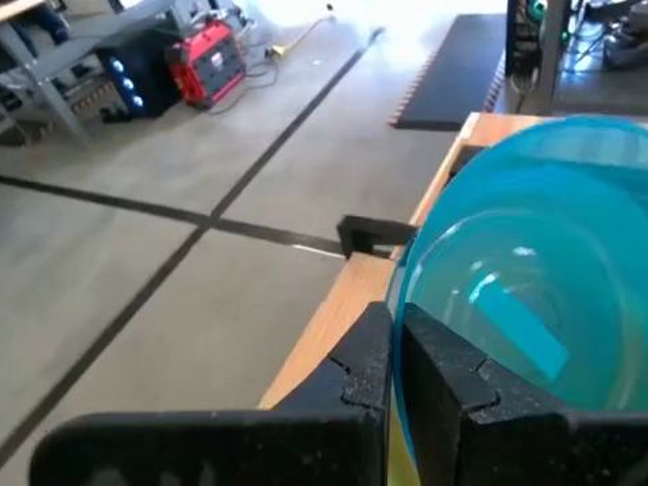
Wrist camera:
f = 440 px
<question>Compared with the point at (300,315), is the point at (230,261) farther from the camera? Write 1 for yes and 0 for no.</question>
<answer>1</answer>
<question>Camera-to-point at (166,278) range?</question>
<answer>It's about 1.83 m away.</answer>
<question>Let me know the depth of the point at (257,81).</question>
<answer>Roughly 3.04 m.</answer>
